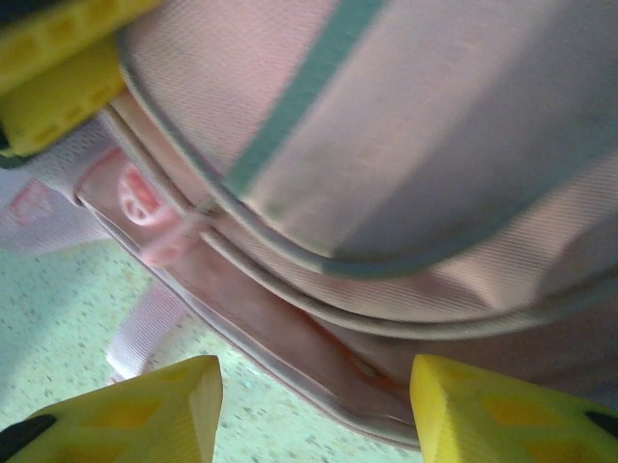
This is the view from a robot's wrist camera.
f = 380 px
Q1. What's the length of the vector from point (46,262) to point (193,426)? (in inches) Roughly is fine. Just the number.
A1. 9

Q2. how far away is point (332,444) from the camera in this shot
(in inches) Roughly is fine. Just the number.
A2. 7

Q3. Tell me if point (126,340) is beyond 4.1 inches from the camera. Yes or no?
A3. yes

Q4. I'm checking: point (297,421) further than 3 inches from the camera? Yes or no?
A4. yes

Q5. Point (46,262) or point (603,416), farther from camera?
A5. point (46,262)

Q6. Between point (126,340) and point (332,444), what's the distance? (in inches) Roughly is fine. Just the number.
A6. 5

